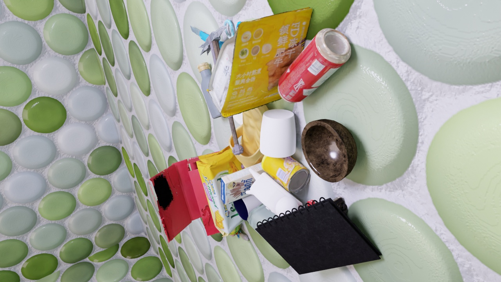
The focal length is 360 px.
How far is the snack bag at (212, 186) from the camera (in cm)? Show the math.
Opposite edges: (211, 153), (235, 233)
Actual span ≈ 24.3 cm
Apparent span = sqrt((235 - 211)^2 + (233 - 153)^2) = 84 px
Depth = focal length * actual span / apparent span = 360 * 24.3 / 84 = 104.1 cm
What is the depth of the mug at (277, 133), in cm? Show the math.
Opposite edges: (277, 109), (277, 157)
Actual span ≈ 11.1 cm
Apparent span = 157 - 109 = 48 px
Depth = focal length * actual span / apparent span = 360 * 11.1 / 48 = 83.2 cm
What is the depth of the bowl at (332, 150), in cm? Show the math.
Opposite edges: (330, 119), (330, 182)
Actual span ≈ 11.8 cm
Apparent span = 182 - 119 = 63 px
Depth = focal length * actual span / apparent span = 360 * 11.8 / 63 = 67.4 cm
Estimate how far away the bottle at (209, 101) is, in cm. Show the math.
Opposite edges: (202, 62), (215, 118)
Actual span ≈ 16.8 cm
Apparent span = sqrt((215 - 202)^2 + (118 - 62)^2) = 57 px
Depth = focal length * actual span / apparent span = 360 * 16.8 / 57 = 106.1 cm
